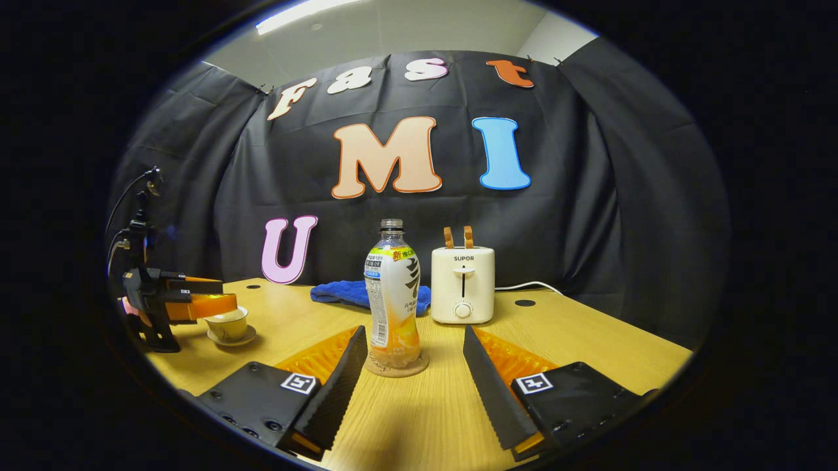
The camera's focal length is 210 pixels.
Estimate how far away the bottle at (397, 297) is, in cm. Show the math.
Physical span ≈ 5.5 cm
Edge pixels: (368, 299), (418, 297)
Span in the image = √((418 - 368)² + (299 - 297)²) = 50 px
Depth = focal length · physical span / span in the image = 210 · 5.5 / 50 = 23.1 cm
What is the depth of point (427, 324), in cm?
41.0
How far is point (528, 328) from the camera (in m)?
0.339
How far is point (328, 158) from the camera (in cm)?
72.8
